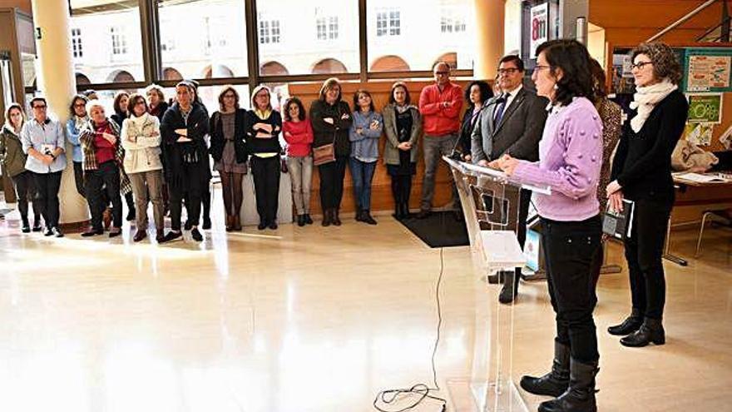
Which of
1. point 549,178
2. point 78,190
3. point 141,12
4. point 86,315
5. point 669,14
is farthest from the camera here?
point 141,12

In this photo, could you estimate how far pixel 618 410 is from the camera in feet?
9.41

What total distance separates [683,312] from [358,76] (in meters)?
5.31

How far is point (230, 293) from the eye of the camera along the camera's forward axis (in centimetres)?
466

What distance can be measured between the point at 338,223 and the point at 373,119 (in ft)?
3.84

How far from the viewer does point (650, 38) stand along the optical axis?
5.56m

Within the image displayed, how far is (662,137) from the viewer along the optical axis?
3297 millimetres

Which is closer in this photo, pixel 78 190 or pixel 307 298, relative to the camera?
pixel 307 298

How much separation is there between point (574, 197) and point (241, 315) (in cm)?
249

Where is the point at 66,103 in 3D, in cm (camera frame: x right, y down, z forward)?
(-309, -106, 671)

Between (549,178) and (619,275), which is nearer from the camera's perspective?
(549,178)

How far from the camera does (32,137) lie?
6441mm

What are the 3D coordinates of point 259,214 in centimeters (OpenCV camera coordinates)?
(-112, 9, 679)

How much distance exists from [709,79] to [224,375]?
493 centimetres

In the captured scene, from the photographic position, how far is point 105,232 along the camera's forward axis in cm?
668

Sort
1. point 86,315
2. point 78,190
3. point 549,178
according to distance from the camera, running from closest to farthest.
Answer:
1. point 549,178
2. point 86,315
3. point 78,190

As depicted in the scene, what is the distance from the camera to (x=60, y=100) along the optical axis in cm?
668

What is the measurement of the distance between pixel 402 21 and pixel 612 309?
5383 millimetres

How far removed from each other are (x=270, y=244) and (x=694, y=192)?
13.1 ft

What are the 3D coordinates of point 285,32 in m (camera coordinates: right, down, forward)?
(-1.04, -2.26, 8.42)

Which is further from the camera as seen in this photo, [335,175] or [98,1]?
[98,1]

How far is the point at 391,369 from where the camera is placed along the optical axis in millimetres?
3363

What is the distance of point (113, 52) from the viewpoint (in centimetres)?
883
